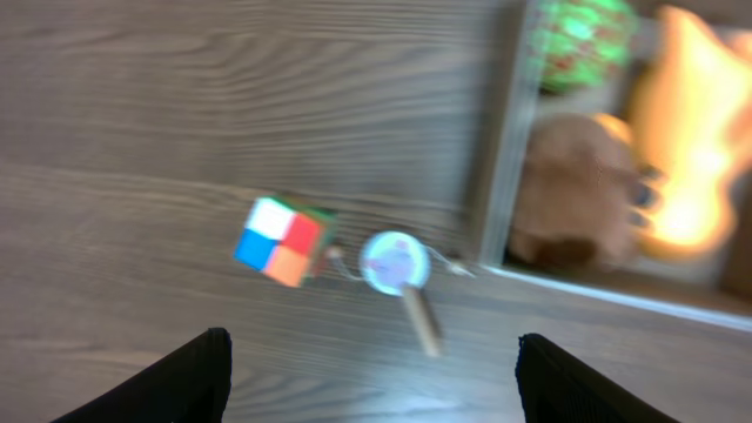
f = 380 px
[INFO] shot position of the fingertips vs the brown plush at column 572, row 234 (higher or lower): lower
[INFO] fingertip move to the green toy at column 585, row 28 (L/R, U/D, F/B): 5 inches to the right, then 3 inches up, then 7 inches forward
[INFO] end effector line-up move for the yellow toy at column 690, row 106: 7 inches to the right, then 1 inch up
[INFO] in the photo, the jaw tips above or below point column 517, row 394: above
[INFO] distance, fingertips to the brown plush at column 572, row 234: 5 inches
